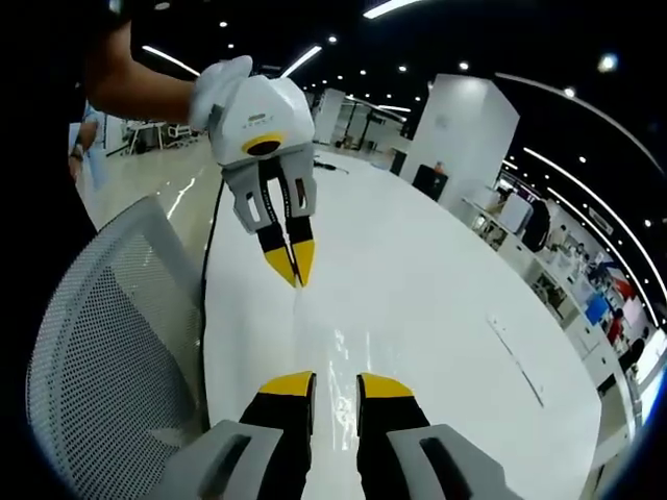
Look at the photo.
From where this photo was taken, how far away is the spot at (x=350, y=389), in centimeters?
24.5 centimeters.
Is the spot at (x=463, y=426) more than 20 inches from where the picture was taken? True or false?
False.
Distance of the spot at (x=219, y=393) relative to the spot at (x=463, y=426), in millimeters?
My estimate is 330 millimeters.
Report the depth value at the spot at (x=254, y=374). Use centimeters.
Somewhere near 22.5 centimeters.
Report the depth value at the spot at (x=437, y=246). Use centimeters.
I'd estimate 67.7 centimeters.
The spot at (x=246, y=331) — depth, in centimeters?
Looks like 26.6 centimeters.
